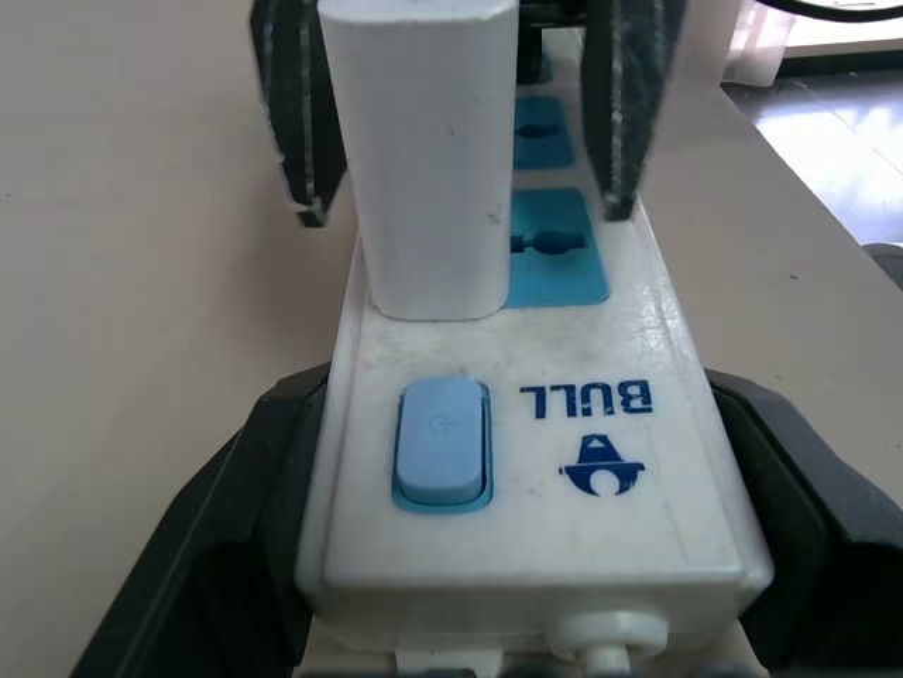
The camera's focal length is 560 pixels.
(1) how long is the pale blue switch
Solution: 1.7 cm
(2) What's the pale blue switch's width?
Solution: 1.1 cm
